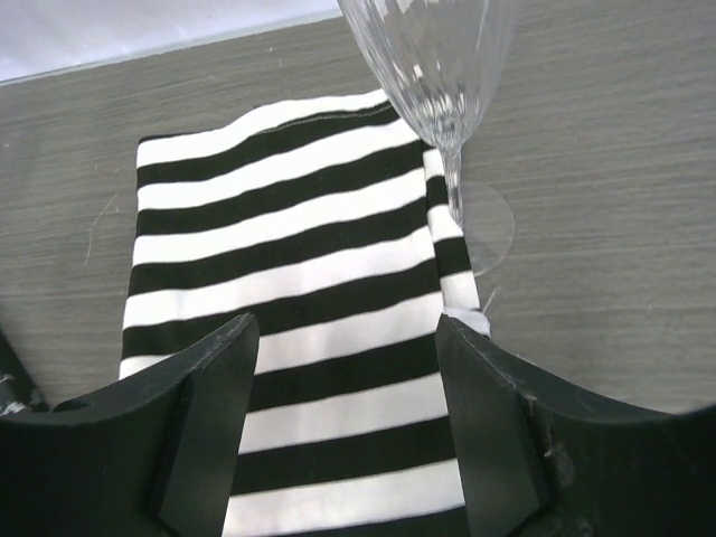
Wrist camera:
Prompt: The gripper must shift which way to line up with the stem located at (455,207), left or right? Tell me briefly.
Response: Looks like right.

Prompt: what is distance of the stem located at (455,207) to the camera
Answer in a sentence.
Response: The depth is 21.8 centimeters.

Prompt: How much do the fingers need to go left or right to get in line with the striped cloth located at (299,215)? Tell me briefly.
Response: 2.9 centimeters left, roughly.

Prompt: What's the along-axis gap between the gripper tips and the striped cloth located at (299,215)? Tell me briefly.
Response: About 10.9 centimeters, forward only.

